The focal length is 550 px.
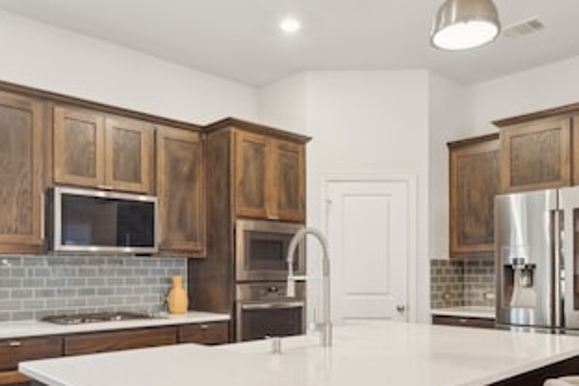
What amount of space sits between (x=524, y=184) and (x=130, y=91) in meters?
3.21

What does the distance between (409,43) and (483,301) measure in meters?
2.45

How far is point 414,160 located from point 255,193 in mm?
1495

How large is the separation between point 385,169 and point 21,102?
293 cm

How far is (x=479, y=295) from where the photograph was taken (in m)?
5.17

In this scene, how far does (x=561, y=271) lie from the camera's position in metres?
3.79

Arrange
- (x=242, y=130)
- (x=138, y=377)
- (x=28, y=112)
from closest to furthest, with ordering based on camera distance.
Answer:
(x=138, y=377) < (x=28, y=112) < (x=242, y=130)

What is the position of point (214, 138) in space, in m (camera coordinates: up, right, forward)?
(0.42, -0.61, 4.52)

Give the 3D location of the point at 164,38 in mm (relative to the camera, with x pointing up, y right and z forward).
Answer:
(1156, -963, 4417)

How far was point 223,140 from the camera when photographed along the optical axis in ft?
14.5

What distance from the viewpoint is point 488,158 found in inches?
192

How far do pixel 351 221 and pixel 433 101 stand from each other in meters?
1.29

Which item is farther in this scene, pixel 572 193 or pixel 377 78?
pixel 377 78

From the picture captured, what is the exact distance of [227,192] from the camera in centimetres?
433

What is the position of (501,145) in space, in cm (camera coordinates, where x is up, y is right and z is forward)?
(35, 170, 450)

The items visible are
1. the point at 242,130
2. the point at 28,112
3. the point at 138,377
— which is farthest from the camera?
the point at 242,130

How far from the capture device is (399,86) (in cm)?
506

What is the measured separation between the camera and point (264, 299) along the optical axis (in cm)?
435

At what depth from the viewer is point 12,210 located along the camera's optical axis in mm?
3466

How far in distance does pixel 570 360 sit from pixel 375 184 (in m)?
2.59

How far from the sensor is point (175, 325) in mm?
3776

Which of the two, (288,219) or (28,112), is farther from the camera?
(288,219)
